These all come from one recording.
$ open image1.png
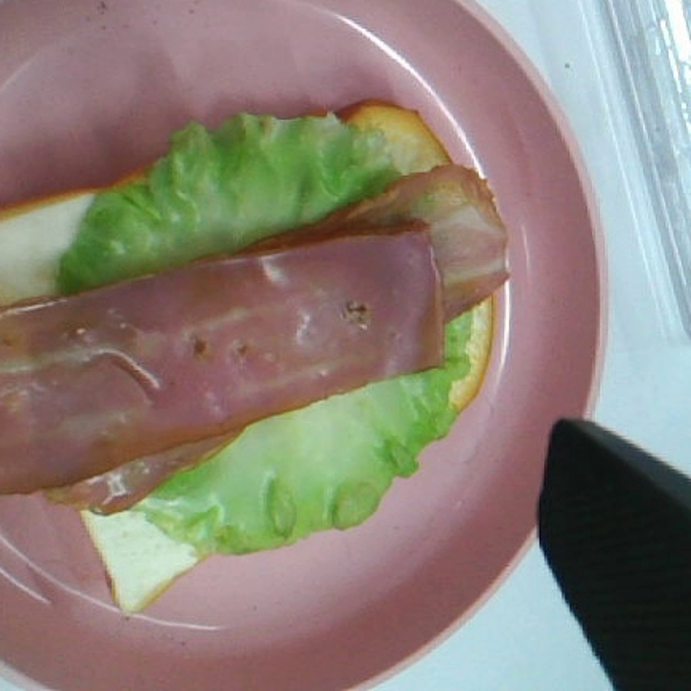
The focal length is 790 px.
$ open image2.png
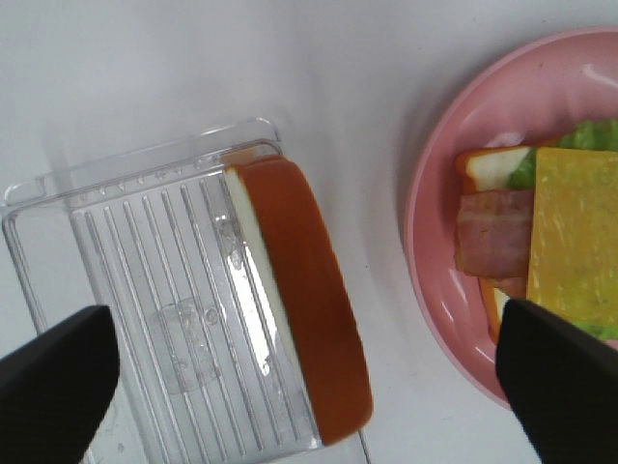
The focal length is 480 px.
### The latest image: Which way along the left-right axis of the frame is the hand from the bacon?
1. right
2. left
2.

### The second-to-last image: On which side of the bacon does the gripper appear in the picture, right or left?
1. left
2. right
2.

